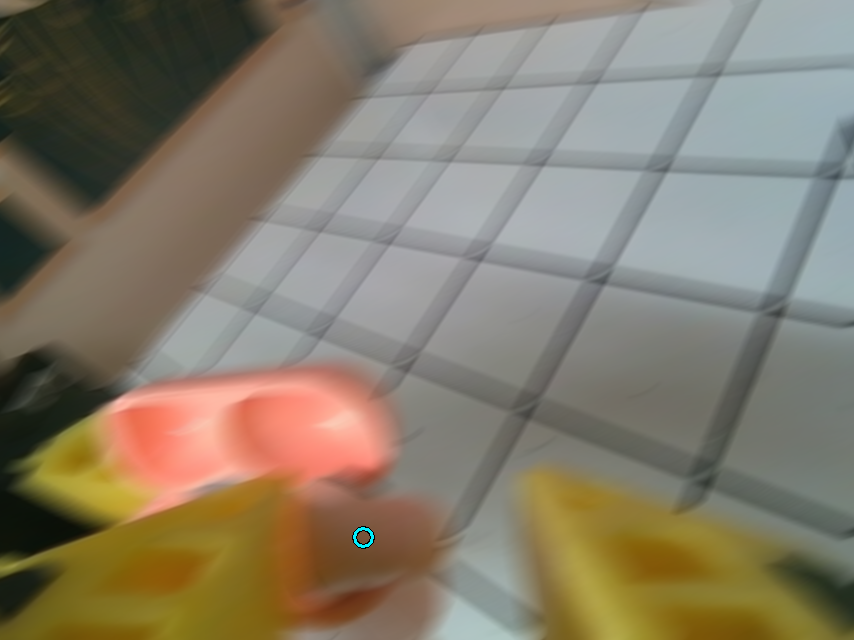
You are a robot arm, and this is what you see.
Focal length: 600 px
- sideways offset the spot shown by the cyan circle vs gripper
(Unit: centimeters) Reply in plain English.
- The side offset from the fingertips to the spot shown by the cyan circle works out to 0.6 centimetres left.
